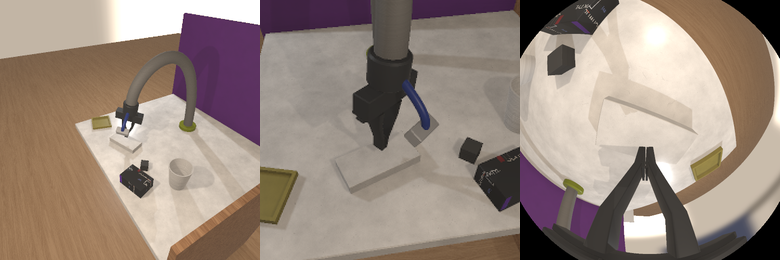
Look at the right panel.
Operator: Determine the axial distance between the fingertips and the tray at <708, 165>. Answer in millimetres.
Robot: Moving straight along its axis, the tool tip reaches the level of the tray at <708, 165> after 80 millimetres.
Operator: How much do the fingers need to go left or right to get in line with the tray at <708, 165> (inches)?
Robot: Relative to the jaws, the side-to-side position of the tray at <708, 165> is 7.2 inches right.
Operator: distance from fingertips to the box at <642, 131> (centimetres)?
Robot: Right now, the box at <642, 131> is 3.2 centimetres from the gripper tips.
